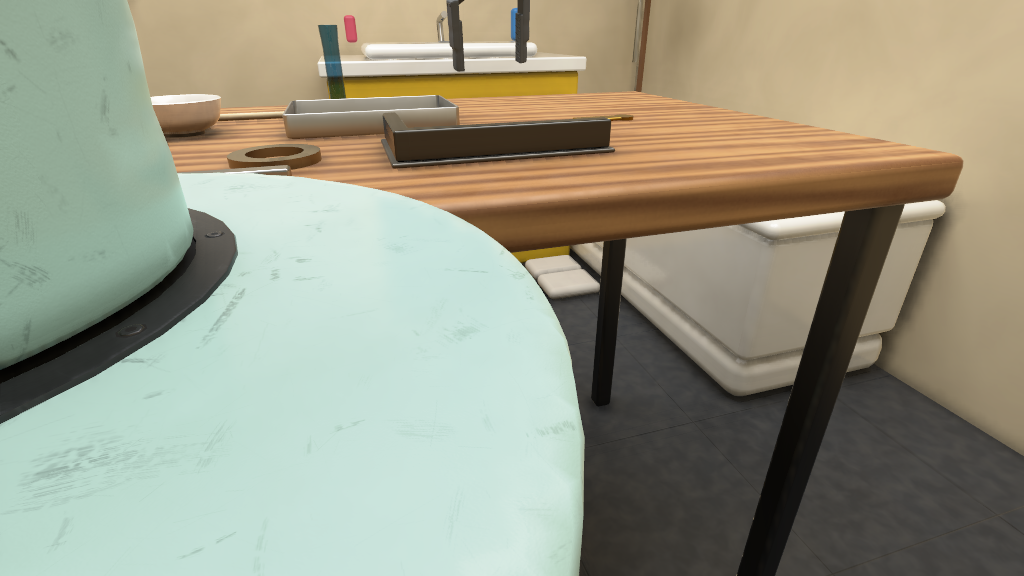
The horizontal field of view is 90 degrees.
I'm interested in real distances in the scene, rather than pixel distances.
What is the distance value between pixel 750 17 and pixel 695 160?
5.785 feet

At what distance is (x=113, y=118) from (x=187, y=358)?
59 millimetres

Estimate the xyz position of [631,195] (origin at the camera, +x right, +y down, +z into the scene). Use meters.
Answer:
(0.102, -0.079, 0.439)

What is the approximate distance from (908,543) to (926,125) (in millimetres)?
1051

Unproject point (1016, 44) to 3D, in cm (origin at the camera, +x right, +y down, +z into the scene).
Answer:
(114.5, -55.3, 116.4)

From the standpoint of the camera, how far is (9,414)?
91 mm

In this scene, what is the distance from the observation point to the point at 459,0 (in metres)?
0.623

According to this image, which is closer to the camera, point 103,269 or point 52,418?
point 52,418

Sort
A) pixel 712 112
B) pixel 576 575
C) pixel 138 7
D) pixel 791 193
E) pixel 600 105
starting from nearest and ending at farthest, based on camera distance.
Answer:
pixel 576 575 < pixel 791 193 < pixel 712 112 < pixel 600 105 < pixel 138 7

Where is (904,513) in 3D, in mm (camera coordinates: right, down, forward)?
(851, 489, 1112)

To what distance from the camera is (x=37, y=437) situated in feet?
0.286

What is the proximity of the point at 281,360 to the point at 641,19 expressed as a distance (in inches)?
108.22

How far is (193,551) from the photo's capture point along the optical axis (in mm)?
68

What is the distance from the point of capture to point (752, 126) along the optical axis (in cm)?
70.8

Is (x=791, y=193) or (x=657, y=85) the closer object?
(x=791, y=193)

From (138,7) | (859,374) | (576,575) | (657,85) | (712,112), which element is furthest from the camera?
(657,85)

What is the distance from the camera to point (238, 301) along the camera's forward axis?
5.15 inches

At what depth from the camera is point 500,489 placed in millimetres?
77

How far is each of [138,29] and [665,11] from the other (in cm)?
221.7

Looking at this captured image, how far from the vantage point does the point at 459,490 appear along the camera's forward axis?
7.7 centimetres

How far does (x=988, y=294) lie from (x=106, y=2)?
1739 mm

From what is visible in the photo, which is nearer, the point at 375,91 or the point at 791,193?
the point at 791,193

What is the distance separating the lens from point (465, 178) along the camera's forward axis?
18.30 inches
